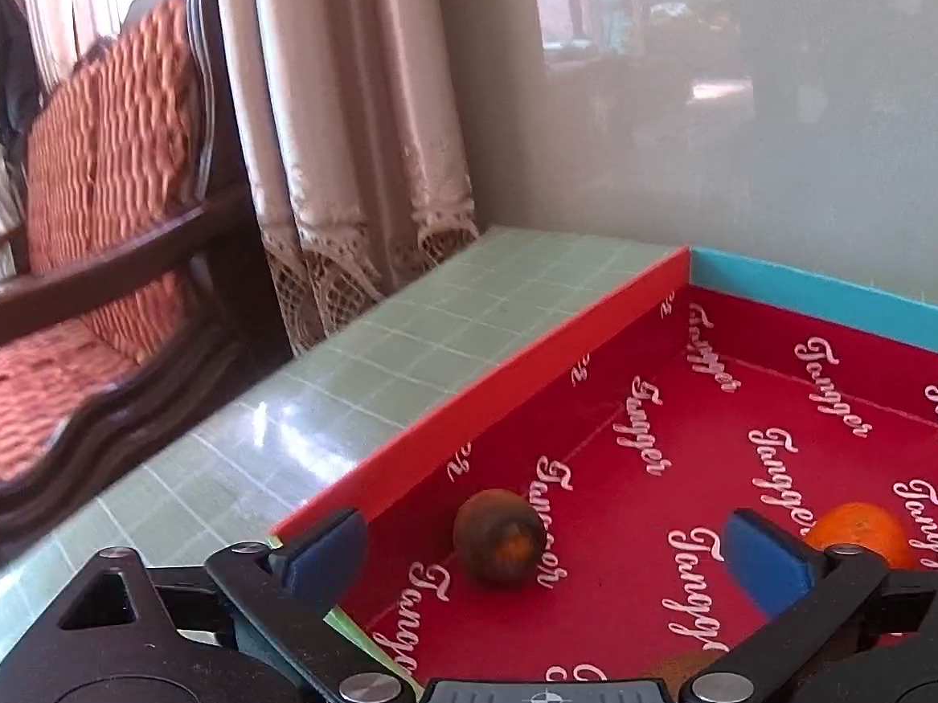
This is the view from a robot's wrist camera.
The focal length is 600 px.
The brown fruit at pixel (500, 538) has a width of 0.033 m.
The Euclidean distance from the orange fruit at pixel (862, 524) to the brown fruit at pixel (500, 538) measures 0.118 m.
